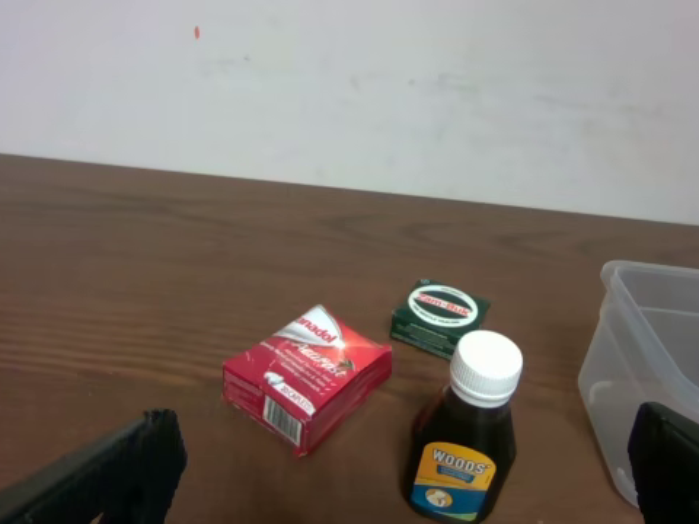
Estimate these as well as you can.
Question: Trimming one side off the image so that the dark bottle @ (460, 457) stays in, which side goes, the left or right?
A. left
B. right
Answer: A.

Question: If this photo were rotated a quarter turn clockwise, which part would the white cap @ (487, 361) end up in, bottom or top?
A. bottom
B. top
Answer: A.

